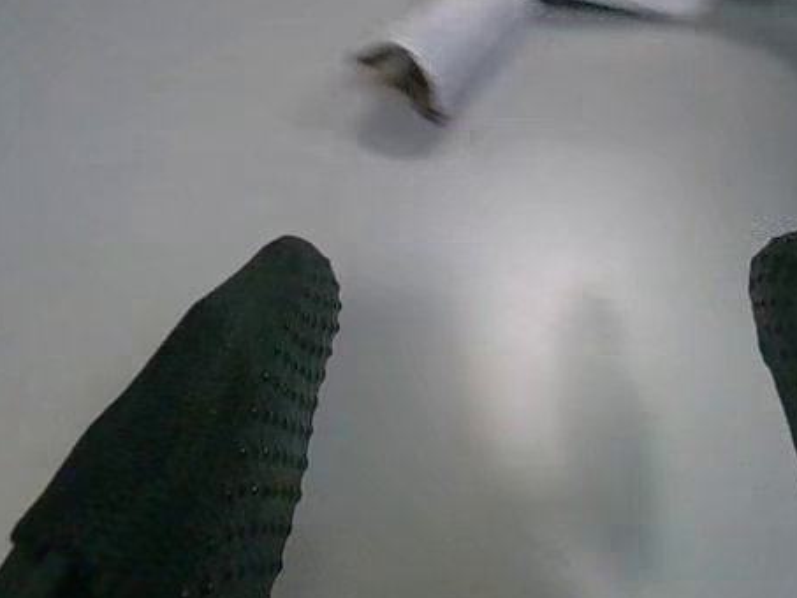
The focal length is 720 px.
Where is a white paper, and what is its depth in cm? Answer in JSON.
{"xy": [456, 37], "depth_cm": 26.3}
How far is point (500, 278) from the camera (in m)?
0.214
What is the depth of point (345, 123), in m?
0.261
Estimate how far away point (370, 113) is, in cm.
26.4
